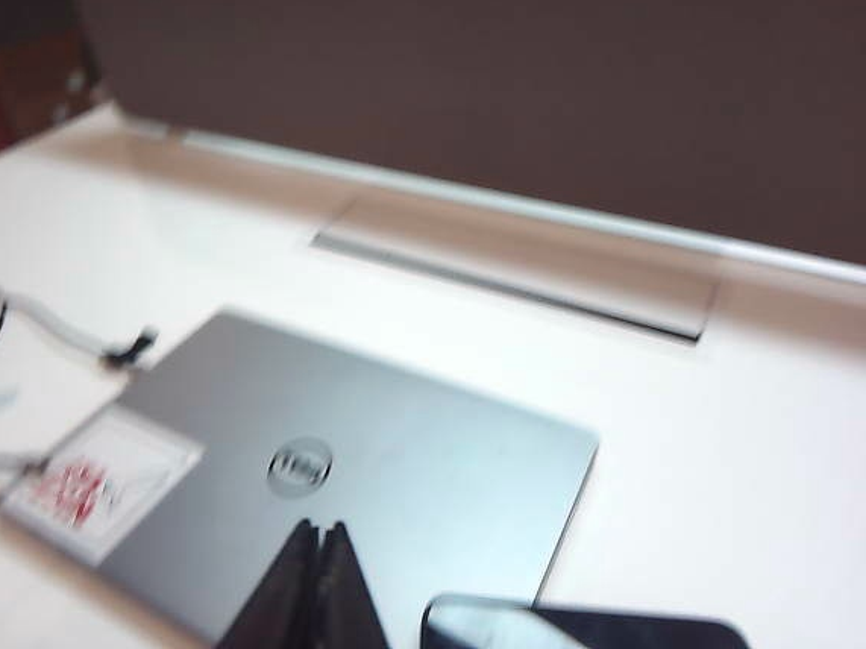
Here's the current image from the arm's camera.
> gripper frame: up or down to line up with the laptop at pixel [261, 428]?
down
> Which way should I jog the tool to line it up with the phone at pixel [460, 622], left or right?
right
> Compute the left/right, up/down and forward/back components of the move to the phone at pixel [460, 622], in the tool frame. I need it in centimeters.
right 4 centimeters, then down 25 centimeters, then forward 15 centimeters
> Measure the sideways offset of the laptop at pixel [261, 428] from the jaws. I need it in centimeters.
left 8 centimeters
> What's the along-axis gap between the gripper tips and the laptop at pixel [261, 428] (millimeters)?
287 millimeters
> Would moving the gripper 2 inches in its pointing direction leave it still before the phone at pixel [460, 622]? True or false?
true
